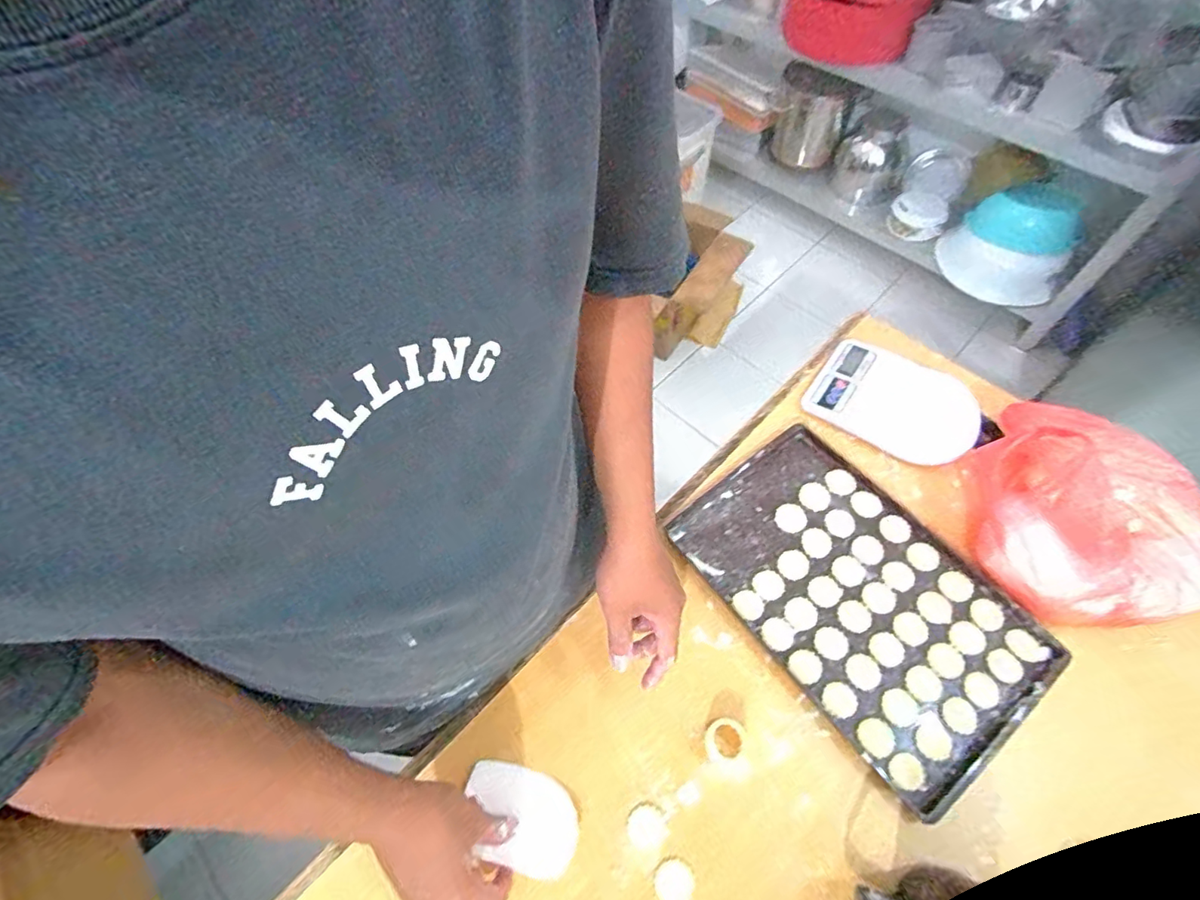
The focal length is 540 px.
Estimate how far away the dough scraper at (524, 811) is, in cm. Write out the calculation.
Edges: (520, 765), (520, 875)
True size: about 10.5 cm
Apparent size = 875 - 765 = 110 px
Distance from the camera = focal length * true size / apparent size = 540 * 10.5 / 110 = 51.5 cm
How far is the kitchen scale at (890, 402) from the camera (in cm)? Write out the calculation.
Edges: (822, 366), (976, 443)
True size: about 22.7 cm
Apparent size = sqrt((976 - 822)^2 + (443 - 366)^2) = 172 px
Distance from the camera = focal length * true size / apparent size = 540 * 22.7 / 172 = 71.3 cm
